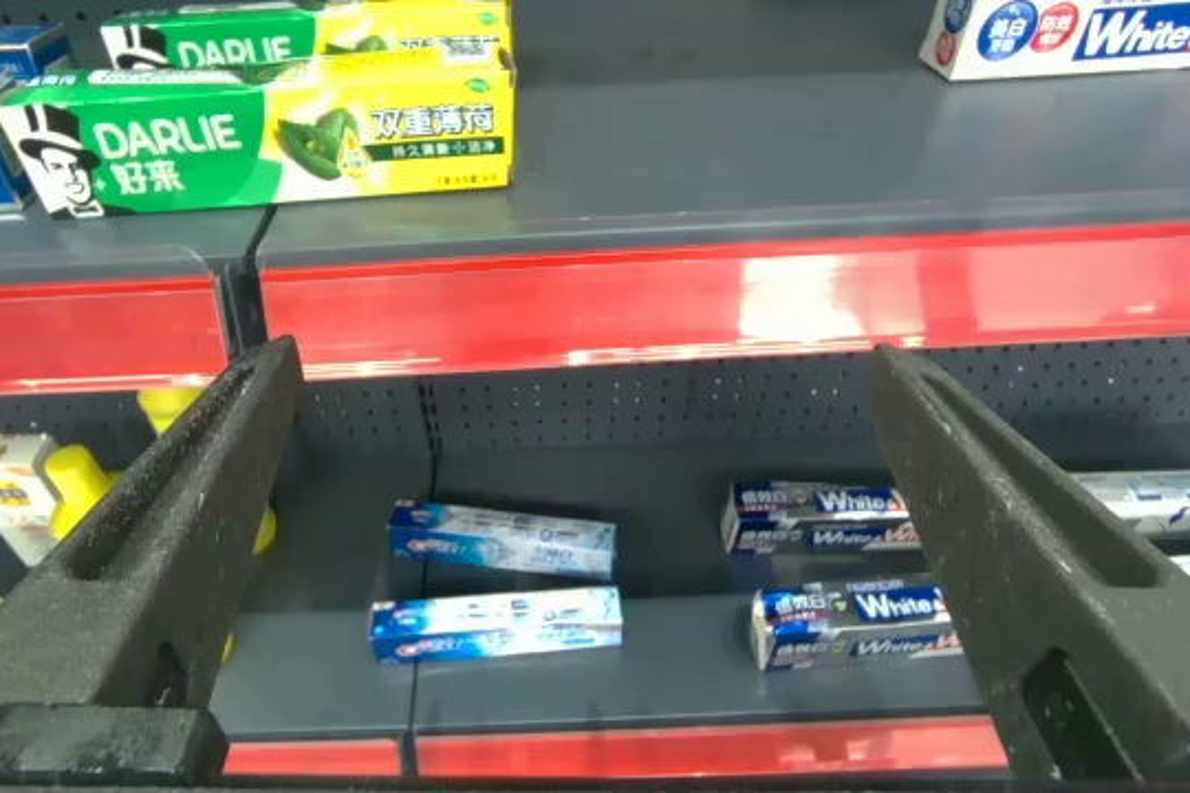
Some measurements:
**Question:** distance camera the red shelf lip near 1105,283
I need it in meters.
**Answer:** Around 0.25 m

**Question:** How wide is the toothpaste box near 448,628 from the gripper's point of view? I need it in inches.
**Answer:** Around 2 in

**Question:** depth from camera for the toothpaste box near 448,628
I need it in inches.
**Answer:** Around 24 in

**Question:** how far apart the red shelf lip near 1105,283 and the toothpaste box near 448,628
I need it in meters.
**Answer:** Around 0.50 m

